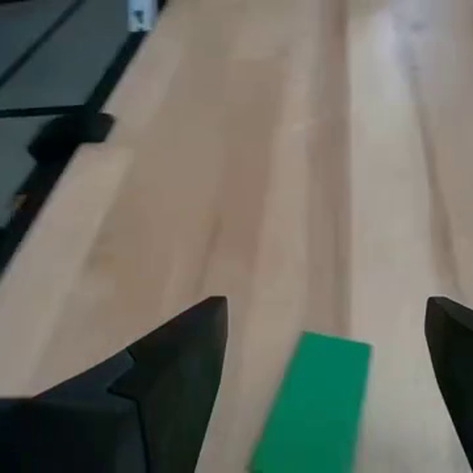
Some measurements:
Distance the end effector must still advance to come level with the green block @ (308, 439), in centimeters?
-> 1.1 centimeters.
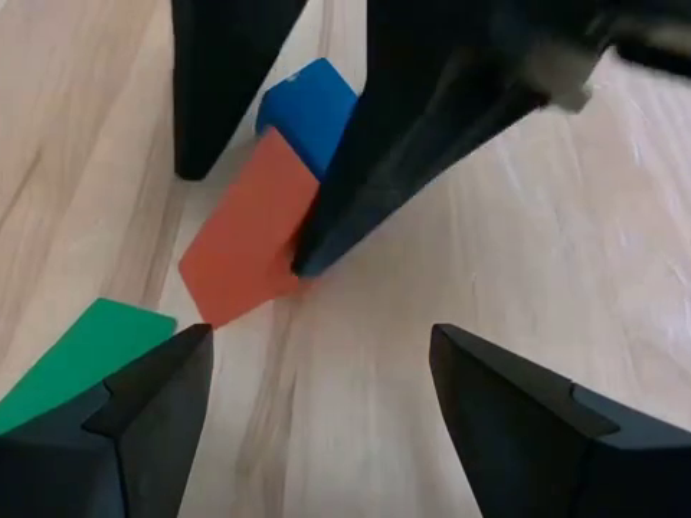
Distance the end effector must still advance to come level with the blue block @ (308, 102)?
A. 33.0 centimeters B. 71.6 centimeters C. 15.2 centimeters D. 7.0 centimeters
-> D
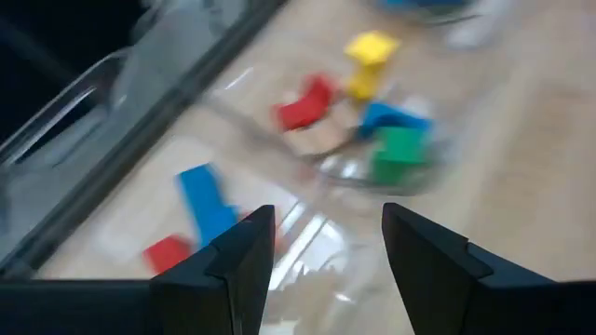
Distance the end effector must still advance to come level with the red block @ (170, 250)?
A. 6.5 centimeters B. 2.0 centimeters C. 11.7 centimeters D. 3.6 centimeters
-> C
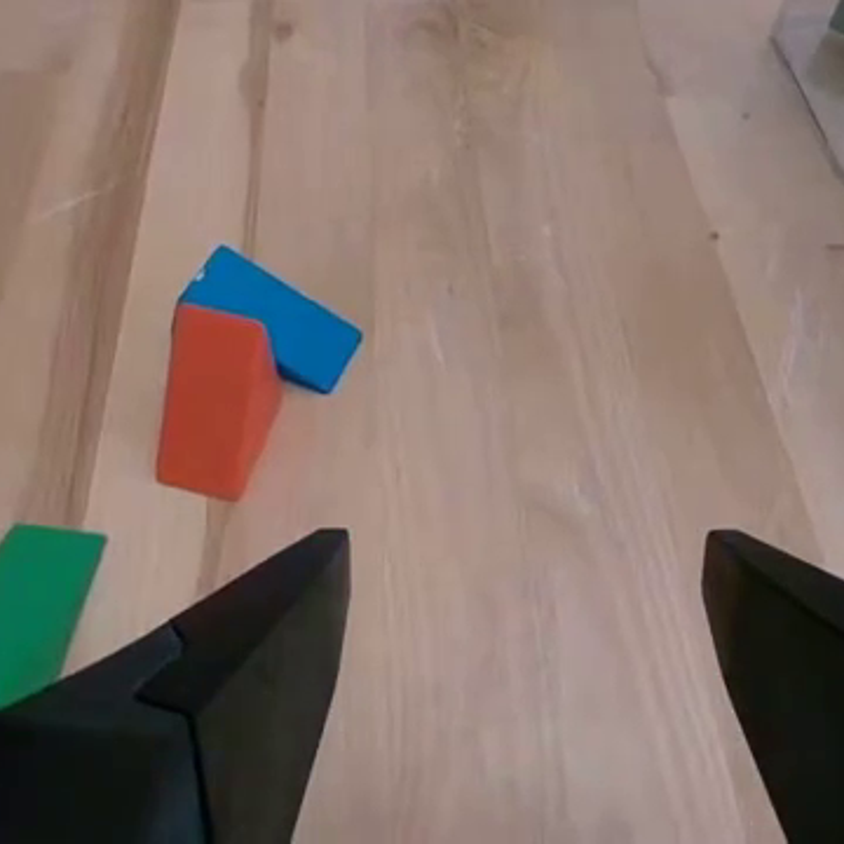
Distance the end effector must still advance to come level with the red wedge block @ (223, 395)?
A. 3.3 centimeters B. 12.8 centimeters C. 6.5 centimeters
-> B
